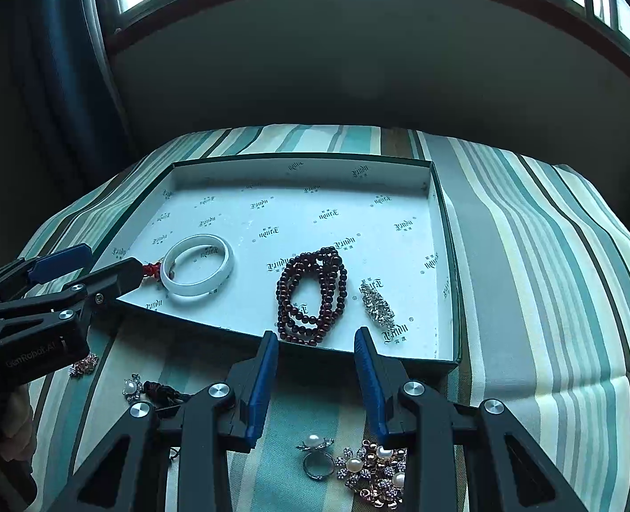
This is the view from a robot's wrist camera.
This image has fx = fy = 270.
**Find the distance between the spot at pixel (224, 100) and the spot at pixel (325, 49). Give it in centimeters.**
Best guess: 32.4 cm.

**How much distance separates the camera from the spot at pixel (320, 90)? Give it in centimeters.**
Around 61.0 cm.

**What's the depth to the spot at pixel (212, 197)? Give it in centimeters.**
Close to 30.9 cm.

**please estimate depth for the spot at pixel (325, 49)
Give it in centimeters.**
Approximately 52.4 cm.

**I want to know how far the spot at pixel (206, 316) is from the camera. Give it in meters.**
It's about 0.198 m away.

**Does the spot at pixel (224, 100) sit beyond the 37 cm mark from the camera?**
yes

